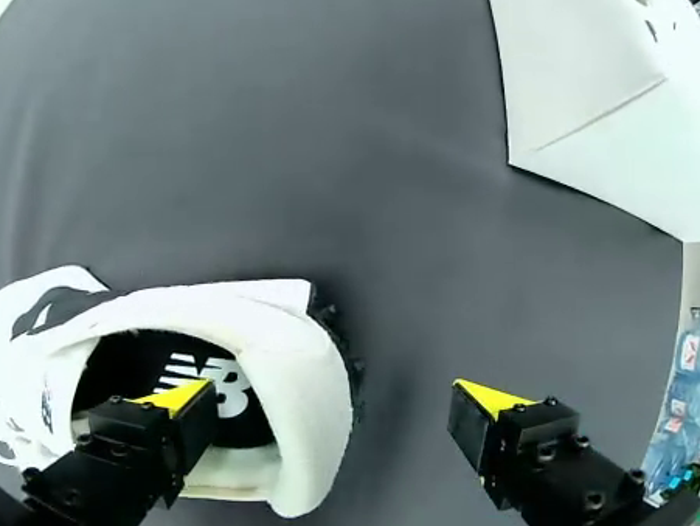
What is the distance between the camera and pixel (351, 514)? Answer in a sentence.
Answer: I'd estimate 7.0 in.
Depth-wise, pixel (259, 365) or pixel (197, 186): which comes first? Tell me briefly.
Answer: Pixel (259, 365).
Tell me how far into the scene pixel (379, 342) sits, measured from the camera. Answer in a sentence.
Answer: It's 7.3 in away.
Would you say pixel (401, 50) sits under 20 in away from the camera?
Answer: yes
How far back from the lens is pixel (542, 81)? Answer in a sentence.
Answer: Its depth is about 6.2 in.
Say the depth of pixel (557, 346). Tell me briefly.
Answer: Looks like 7.9 in.
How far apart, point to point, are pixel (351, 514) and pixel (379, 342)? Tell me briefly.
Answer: approx 5.1 in
